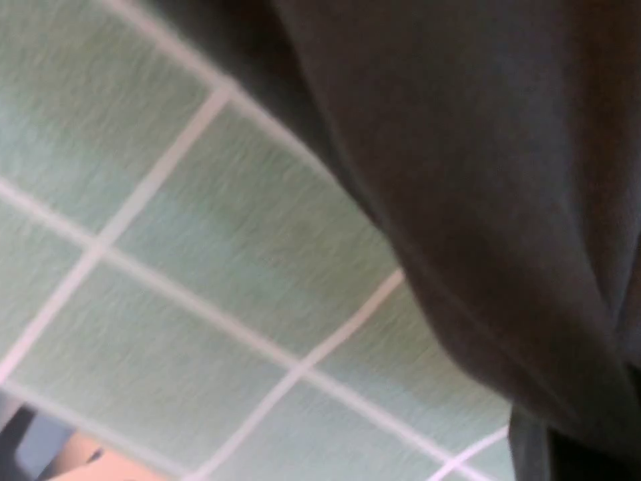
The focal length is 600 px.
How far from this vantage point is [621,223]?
0.363 ft

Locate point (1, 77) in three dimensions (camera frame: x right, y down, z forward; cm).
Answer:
(-5.3, -2.7, 10.4)

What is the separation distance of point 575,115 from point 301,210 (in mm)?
52

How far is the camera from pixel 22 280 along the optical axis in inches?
4.75

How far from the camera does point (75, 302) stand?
0.123 metres

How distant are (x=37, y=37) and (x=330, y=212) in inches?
2.24

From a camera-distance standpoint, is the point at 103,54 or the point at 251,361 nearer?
the point at 103,54

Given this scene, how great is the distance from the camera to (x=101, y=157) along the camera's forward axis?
11.1 cm

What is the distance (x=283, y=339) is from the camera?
12.8 cm

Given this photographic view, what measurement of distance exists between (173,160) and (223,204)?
1.2cm

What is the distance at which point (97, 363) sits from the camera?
0.424 feet

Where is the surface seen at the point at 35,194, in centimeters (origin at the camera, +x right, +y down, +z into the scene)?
(-5.2, -0.8, 11.3)

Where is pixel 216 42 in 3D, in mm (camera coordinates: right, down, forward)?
(-17, -33, 102)

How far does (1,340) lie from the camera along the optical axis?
0.126 metres

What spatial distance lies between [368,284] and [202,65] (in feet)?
0.171

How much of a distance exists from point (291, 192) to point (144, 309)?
0.039m

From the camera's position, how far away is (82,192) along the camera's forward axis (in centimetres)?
11.3

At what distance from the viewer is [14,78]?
0.104 m

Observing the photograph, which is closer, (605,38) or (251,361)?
(605,38)
